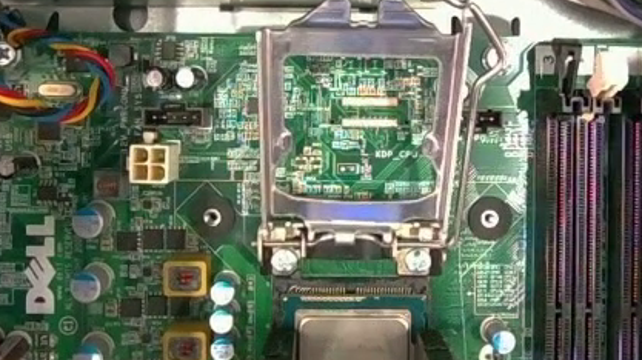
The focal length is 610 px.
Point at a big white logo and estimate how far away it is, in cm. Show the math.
Location: (39, 273)
Edge pixels: (40, 225), (40, 313)
Span in pixels = 313 - 225 = 88 px
Actual span ≈ 2.4 cm
Depth = focal length · actual span / span in pixels = 610 · 2.4 / 88 = 16.6 cm
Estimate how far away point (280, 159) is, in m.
0.161
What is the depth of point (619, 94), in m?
0.161
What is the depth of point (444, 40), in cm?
13.8
